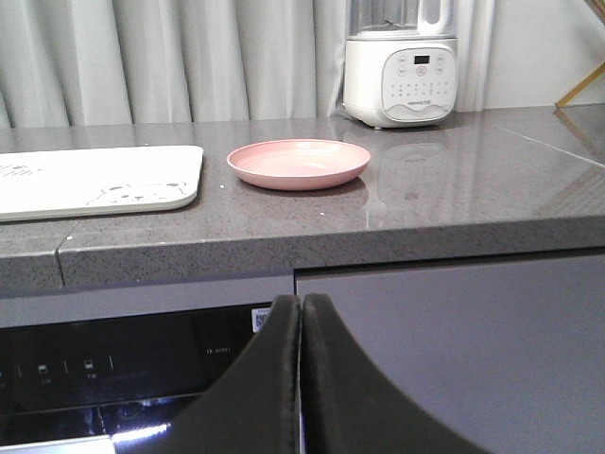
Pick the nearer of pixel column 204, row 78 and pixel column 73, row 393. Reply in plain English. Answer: Pixel column 73, row 393 is closer.
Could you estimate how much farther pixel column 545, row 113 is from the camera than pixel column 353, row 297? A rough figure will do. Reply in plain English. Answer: Something like 526 millimetres.
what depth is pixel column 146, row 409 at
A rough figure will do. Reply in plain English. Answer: Depth: 546 millimetres.
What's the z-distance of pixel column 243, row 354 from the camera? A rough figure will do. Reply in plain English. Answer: Maybe 87 millimetres.
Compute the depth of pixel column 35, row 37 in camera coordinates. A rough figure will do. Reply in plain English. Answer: Its depth is about 936 millimetres.
